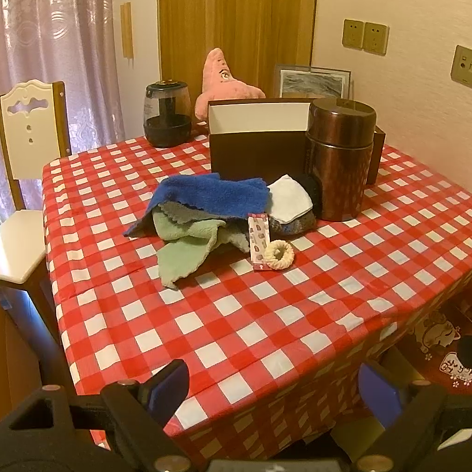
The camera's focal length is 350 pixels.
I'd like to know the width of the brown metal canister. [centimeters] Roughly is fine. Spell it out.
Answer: Ten centimetres.
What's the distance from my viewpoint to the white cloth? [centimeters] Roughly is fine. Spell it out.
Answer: Fifty-four centimetres.
